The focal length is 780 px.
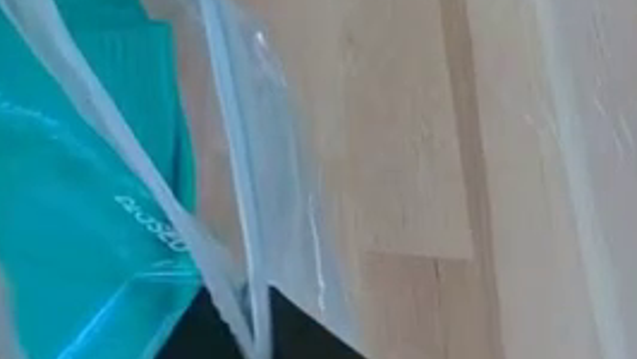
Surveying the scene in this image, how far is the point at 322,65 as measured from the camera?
284 mm

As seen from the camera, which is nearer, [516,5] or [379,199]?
[379,199]

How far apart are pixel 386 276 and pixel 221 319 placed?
0.556 feet

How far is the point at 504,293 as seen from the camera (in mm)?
271

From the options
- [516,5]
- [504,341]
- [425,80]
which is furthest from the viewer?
[516,5]

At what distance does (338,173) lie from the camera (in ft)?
0.876

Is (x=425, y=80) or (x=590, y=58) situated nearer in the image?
(x=425, y=80)

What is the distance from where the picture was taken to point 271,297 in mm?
99

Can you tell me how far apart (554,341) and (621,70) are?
0.412ft

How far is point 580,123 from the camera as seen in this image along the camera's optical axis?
1.046ft

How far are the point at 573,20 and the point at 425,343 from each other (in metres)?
0.161

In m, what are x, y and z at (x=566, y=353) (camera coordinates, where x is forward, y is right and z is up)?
(0.271, 0.079, -0.057)

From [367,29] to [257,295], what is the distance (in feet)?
0.698

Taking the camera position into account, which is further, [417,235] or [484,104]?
[484,104]

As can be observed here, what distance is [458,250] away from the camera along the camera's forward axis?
272mm

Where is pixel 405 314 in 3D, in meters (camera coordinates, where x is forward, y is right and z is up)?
(0.253, 0.026, -0.043)

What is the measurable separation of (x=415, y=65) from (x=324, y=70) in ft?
0.122

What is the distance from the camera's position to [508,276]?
0.903 feet

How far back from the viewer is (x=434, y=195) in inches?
10.96

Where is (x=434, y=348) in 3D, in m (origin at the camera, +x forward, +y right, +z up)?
(0.252, 0.035, -0.053)

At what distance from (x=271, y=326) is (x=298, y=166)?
0.174 metres

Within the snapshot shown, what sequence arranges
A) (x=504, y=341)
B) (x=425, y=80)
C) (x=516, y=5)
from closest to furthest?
(x=504, y=341) < (x=425, y=80) < (x=516, y=5)

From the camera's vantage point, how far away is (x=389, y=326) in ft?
0.818
